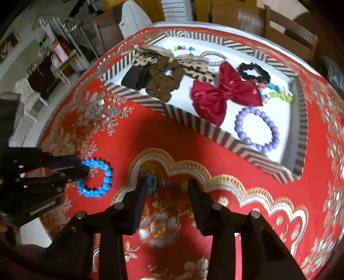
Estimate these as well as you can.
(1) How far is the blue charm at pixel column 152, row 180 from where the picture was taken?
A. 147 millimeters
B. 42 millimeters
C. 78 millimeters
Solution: A
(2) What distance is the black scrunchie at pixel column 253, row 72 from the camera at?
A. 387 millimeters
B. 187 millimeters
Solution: B
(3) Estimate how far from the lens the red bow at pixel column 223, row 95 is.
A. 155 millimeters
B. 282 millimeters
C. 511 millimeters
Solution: A
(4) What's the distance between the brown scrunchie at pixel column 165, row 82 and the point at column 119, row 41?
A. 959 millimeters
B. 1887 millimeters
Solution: A
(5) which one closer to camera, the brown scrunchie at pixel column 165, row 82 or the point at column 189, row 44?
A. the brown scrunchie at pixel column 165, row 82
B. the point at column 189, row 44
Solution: A
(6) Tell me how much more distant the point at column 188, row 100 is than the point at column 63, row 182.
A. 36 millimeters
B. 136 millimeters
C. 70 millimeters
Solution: C
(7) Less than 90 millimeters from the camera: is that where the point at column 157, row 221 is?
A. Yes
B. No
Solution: B
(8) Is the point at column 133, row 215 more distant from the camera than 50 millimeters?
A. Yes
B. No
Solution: A
